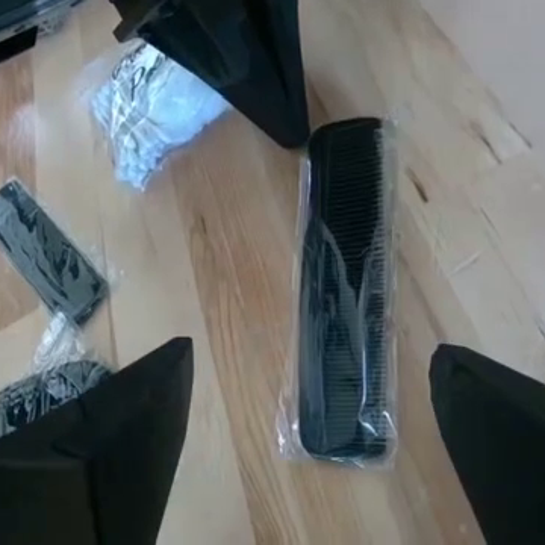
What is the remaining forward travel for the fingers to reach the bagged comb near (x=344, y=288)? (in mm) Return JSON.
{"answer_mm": 63}
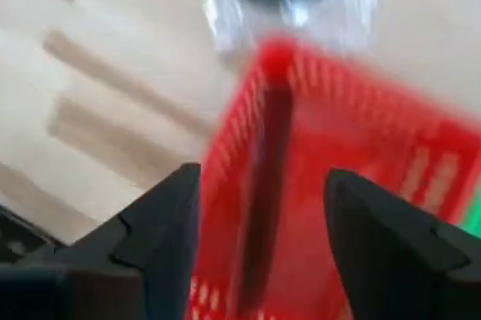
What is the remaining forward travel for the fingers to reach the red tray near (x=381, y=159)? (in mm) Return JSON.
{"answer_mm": 124}
